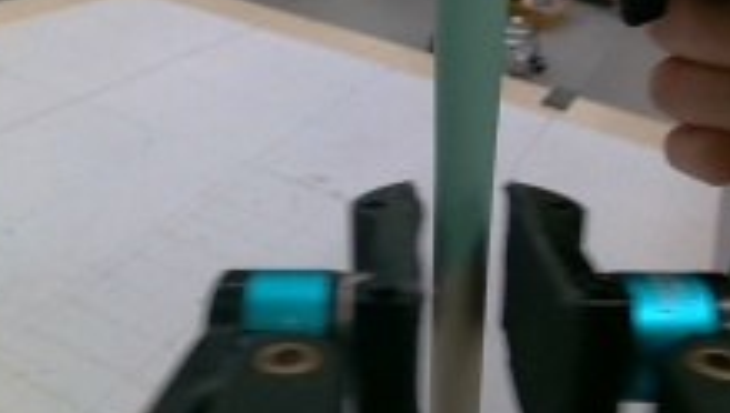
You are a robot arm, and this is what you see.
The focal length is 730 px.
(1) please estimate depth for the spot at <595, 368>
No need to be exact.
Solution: Around 73 mm.
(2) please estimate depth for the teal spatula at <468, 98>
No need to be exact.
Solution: Around 94 mm.
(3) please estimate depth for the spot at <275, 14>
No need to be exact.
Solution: Around 661 mm.
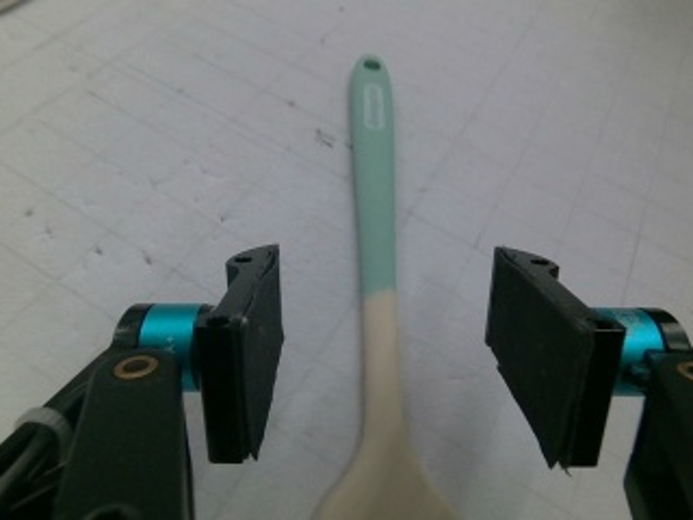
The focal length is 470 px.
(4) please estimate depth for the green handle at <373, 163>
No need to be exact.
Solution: Around 157 mm.
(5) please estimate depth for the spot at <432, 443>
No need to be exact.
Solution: Around 118 mm.
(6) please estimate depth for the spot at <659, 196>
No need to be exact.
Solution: Around 177 mm.
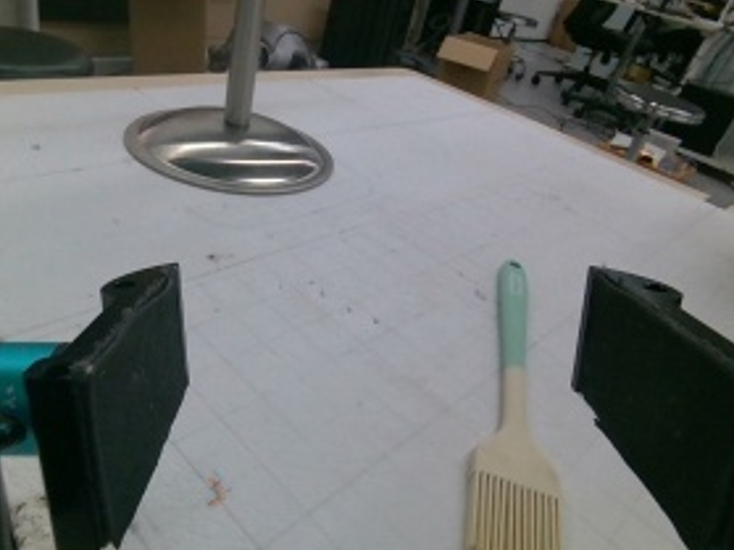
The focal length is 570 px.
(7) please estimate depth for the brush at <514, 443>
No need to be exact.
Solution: Around 228 mm.
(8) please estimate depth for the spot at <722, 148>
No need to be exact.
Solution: Around 3275 mm.
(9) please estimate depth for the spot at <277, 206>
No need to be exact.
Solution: Around 352 mm.
